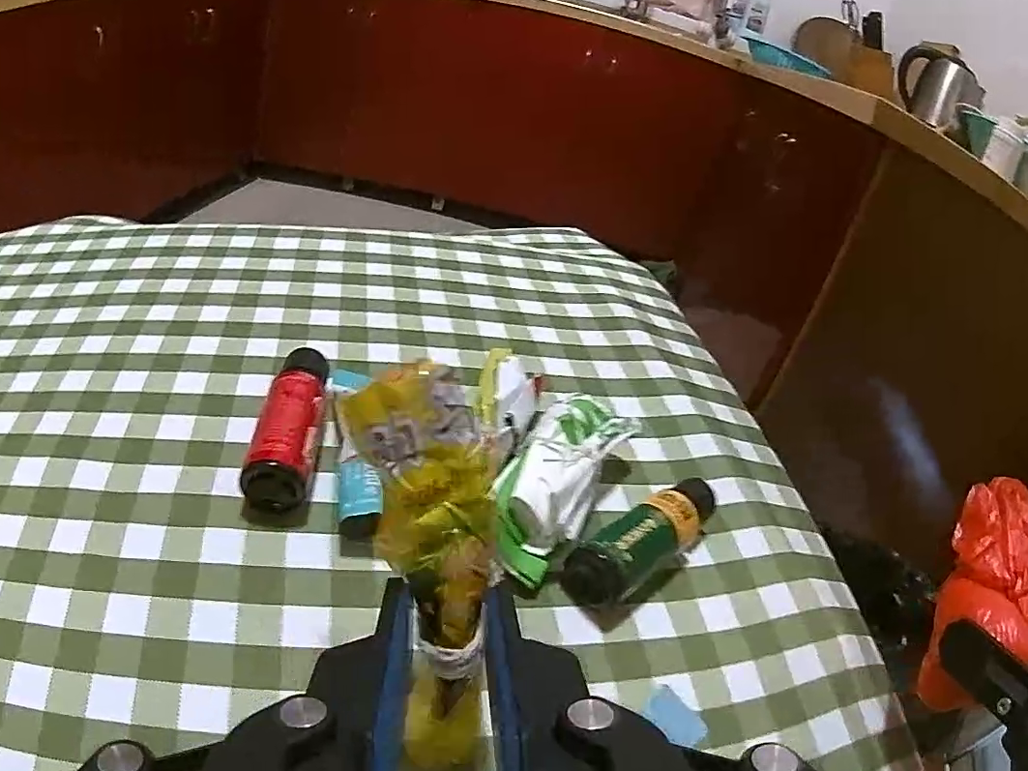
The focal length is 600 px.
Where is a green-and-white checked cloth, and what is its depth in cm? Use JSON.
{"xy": [6, 564], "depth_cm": 15.9}
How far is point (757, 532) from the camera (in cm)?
22.5
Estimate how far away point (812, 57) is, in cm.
140.2
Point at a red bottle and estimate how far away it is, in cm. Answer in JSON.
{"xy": [280, 459], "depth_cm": 18.7}
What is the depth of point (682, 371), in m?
0.304
